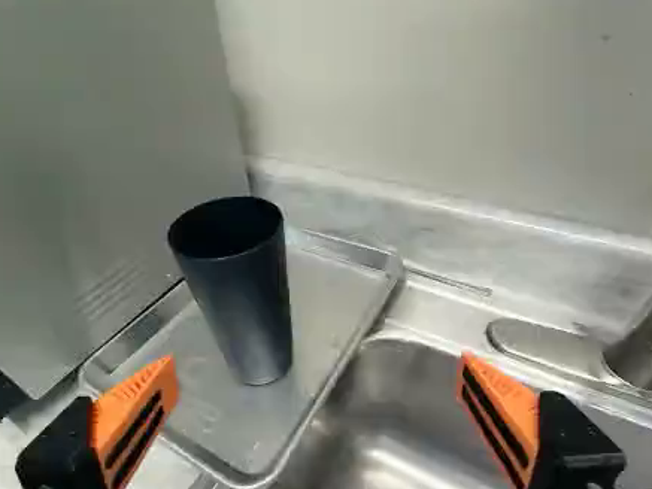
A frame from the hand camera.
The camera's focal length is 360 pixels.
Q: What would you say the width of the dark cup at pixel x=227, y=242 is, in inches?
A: About 2.9 in, judging by the image.
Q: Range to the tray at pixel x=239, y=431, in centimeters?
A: It's roughly 32.5 cm from the lens.
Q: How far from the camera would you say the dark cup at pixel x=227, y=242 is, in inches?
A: Estimated at 12.7 in.
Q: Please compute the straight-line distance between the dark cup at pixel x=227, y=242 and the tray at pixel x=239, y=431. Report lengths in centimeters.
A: Straight line: 17.1 cm.
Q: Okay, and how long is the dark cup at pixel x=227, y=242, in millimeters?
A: 174 mm, roughly.
